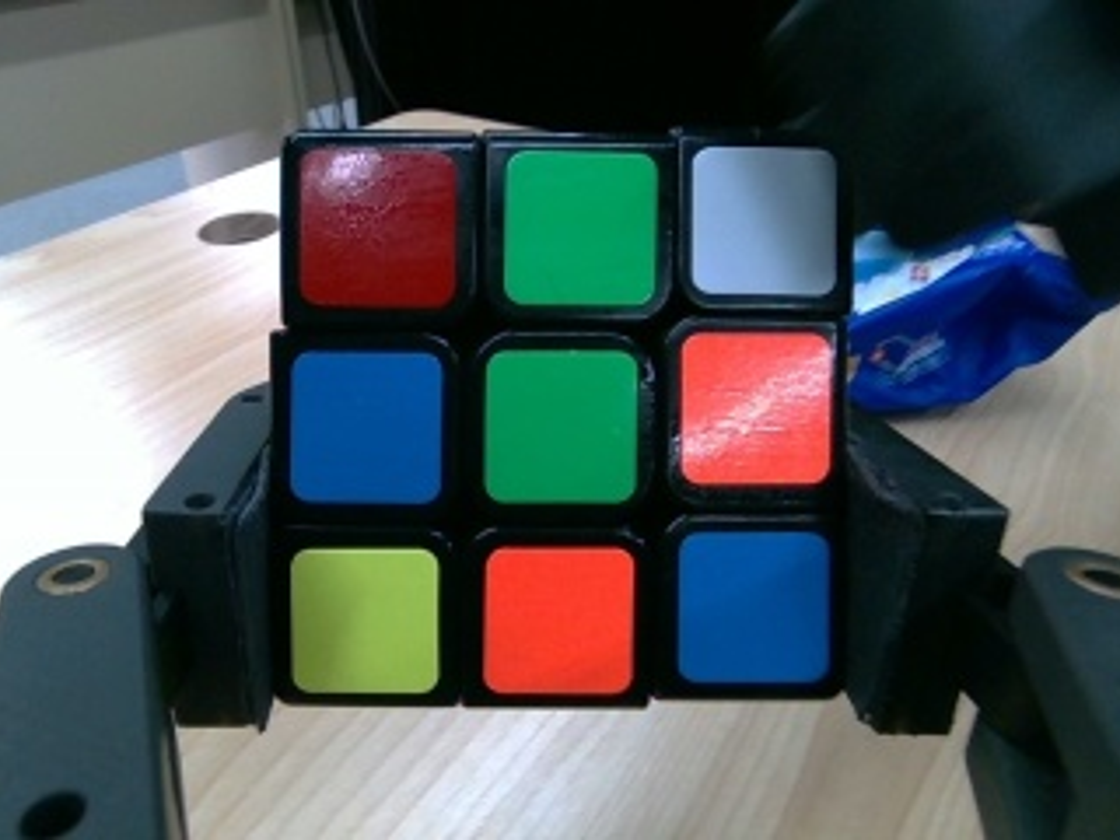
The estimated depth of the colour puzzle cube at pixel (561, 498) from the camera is 8 cm.
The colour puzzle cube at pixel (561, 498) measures 6 cm across.
